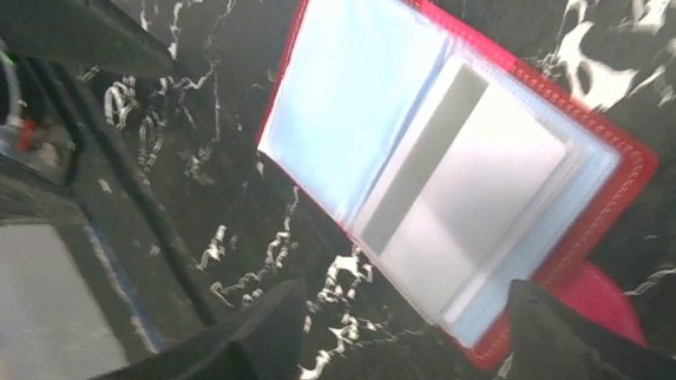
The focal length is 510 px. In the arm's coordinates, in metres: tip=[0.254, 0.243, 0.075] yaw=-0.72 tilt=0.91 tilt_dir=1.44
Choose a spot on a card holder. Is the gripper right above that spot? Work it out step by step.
Card holder: at (472, 177)
Going straight down, the gripper lands at: (480, 259)
Error right in the image ≈ -0.003 m
Error up in the image ≈ 0.029 m
Image right, in the arm's axes = (cos(yaw), sin(yaw)) = (cos(-0.72), sin(-0.72)) = (0.752, -0.659)
Image up, in the arm's axes = (-sin(yaw), cos(yaw)) = (0.659, 0.752)
Move = error right × image right + error up × image up = -0.003 × (0.752, -0.659) + 0.029 × (0.659, 0.752) = (0.017, 0.024) m
Target = tip + move = (0.254, 0.243) + (0.017, 0.024) = (0.271, 0.267) m
Length of the move = √(0.017² + 0.024²) = 0.029 m
Lined up (within 0.02 m)? 0.029 ≥ 0.02, so no
